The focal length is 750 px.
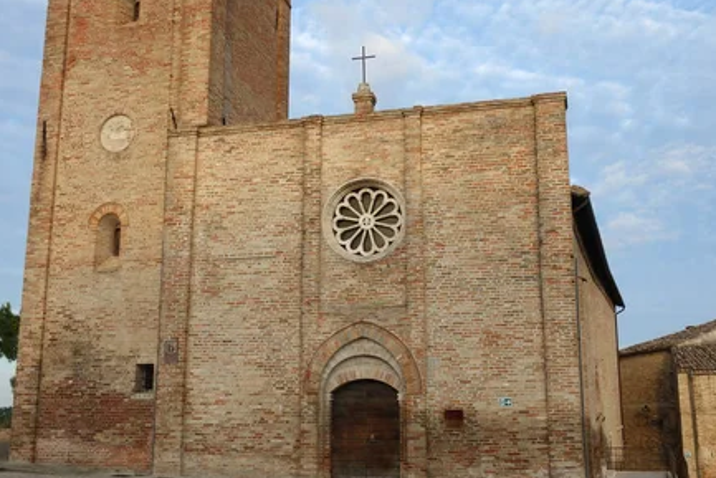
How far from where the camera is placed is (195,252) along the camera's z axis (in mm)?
15044

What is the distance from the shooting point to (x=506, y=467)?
12266 millimetres

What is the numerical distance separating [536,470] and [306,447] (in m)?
4.08

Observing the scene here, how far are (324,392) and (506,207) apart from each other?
4.67 m

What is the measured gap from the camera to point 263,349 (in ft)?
46.5

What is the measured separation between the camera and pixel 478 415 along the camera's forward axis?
1259cm

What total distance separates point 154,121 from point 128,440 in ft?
21.8

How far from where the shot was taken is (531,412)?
12.3 m

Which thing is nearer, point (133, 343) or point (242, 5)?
point (133, 343)

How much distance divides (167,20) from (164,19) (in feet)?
0.41

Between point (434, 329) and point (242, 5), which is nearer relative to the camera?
point (434, 329)

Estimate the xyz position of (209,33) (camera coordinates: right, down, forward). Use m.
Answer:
(-3.18, -4.40, 16.53)

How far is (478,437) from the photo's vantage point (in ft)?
41.1

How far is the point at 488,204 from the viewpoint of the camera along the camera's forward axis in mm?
13309

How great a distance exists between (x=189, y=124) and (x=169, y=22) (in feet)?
8.42

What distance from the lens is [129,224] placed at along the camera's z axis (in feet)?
52.8

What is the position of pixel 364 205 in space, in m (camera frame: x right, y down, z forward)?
(0.13, -0.62, 14.26)

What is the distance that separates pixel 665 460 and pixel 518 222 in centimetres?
2027

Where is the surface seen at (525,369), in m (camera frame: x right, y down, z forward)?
(2.81, 2.20, 12.49)

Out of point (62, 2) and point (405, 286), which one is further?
point (62, 2)

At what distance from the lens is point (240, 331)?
1437cm

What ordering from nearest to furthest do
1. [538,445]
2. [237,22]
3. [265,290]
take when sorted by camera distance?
1. [538,445]
2. [265,290]
3. [237,22]

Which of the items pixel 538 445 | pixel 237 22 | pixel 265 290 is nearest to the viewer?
pixel 538 445
